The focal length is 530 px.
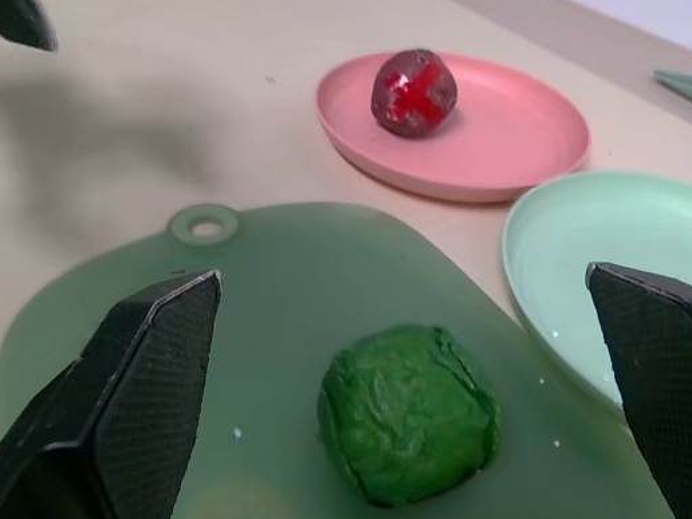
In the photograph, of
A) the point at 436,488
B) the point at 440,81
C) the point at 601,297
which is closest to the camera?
the point at 601,297

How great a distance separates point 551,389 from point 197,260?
17.6cm

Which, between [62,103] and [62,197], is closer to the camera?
[62,197]

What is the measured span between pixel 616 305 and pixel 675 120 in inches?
17.29

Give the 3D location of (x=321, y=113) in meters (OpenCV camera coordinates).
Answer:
(-0.017, -0.098, 0.355)

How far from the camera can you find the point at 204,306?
9.2 centimetres

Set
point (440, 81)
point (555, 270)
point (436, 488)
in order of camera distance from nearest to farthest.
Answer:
1. point (436, 488)
2. point (555, 270)
3. point (440, 81)

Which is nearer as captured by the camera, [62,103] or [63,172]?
[63,172]

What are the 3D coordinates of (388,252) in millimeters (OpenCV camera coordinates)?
(22, -4, 282)

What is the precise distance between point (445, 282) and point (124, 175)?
0.658 feet

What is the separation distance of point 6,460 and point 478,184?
11.21 inches

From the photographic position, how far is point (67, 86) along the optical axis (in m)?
0.39

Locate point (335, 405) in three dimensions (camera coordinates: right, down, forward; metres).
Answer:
(-0.003, 0.047, 0.169)

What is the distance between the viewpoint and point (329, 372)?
178mm

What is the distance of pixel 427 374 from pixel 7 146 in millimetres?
307

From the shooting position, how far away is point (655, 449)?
0.08 metres

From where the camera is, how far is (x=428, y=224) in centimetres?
30.6

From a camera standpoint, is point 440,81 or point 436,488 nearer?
point 436,488

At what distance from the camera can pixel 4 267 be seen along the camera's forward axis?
255mm

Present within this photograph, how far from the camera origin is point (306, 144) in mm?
362

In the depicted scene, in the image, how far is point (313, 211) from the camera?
0.30 meters

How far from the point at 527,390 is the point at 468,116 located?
0.805ft

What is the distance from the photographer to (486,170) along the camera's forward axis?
34.4cm
